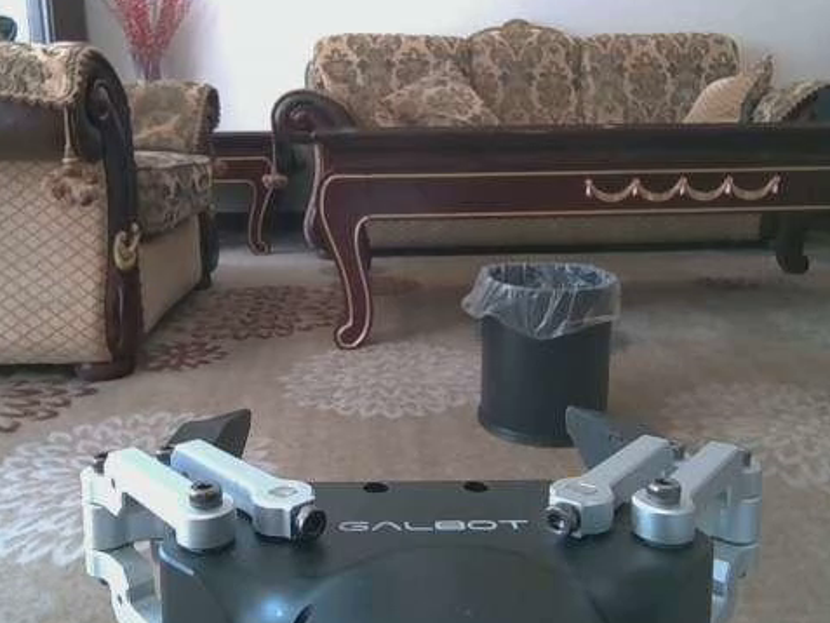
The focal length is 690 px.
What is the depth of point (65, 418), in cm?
123.6
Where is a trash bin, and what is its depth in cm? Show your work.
Pixel: (548, 315)
Edge pixels: (482, 355), (609, 355)
Size in the image = 609 − 482 = 127 px
Real size ≈ 20.1 cm
Distance from the camera = focal length × real size ÷ size in the image = 690 × 20.1 ÷ 127 = 109.2 cm
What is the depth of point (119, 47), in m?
3.404
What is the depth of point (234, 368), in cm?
149.4
